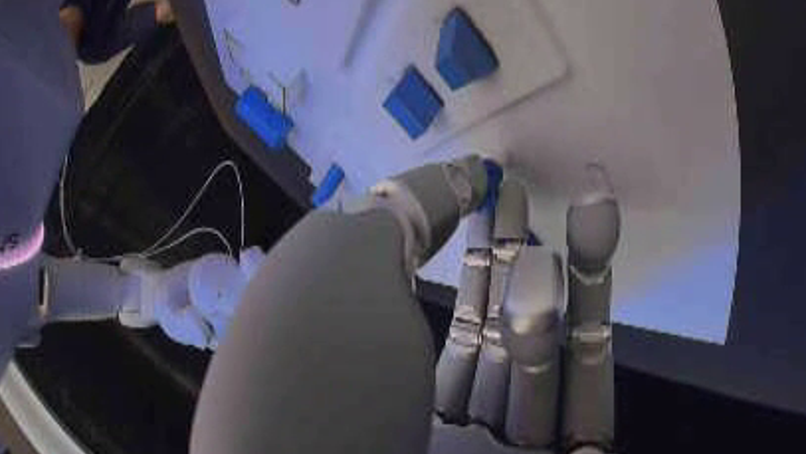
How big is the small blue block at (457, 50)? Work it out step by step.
Real size ≈ 1.9 cm
Edge pixels: (442, 29), (477, 77)
Size in the image = sqrt((477 - 442)^2 + (77 - 29)^2) = 59 px
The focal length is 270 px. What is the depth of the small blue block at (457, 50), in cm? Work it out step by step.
Distance = focal length * real size / size in the image = 270 * 1.9 / 59 = 8.7 cm
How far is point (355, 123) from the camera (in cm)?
19.6
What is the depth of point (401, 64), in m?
0.119
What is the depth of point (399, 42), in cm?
10.9
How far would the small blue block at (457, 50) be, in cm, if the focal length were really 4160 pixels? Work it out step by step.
Distance = focal length * real size / size in the image = 4160 * 1.9 / 59 = 134.0 cm
